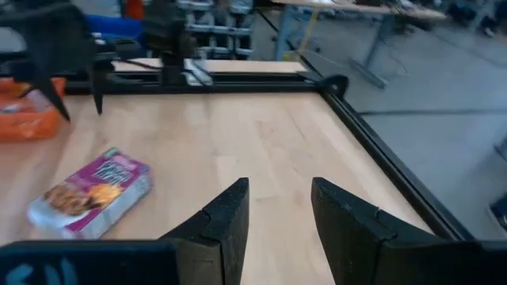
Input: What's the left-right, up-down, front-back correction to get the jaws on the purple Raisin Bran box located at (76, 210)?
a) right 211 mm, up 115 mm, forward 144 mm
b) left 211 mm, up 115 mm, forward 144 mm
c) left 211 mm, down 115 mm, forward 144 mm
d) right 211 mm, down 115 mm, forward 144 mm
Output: c
